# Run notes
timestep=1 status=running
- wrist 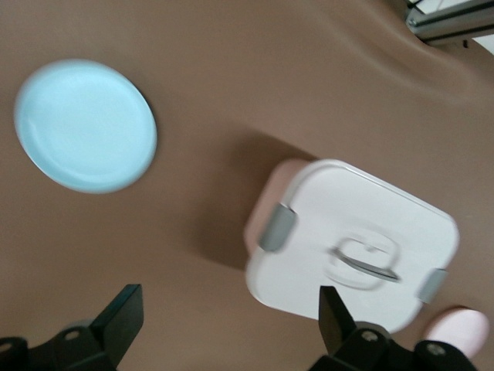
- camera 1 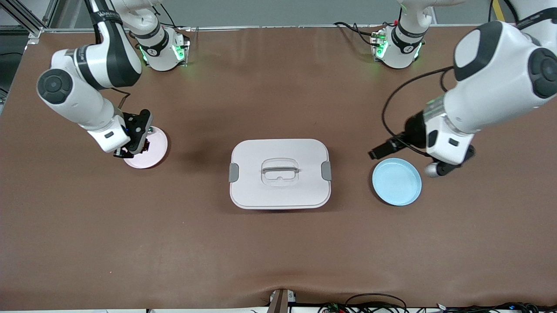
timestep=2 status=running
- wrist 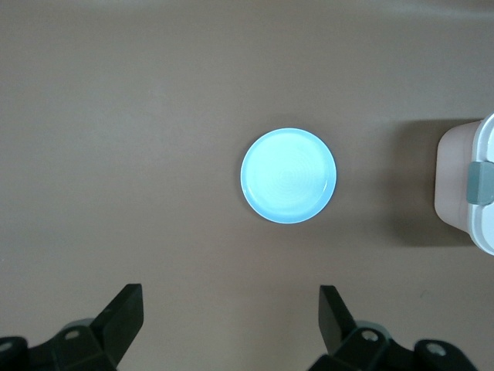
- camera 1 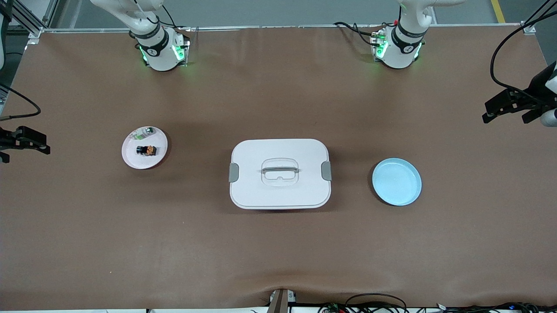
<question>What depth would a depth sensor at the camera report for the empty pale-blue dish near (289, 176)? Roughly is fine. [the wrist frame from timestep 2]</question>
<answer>About 595 millimeters</answer>
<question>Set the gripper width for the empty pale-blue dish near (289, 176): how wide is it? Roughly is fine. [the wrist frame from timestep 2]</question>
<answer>About 187 millimeters</answer>
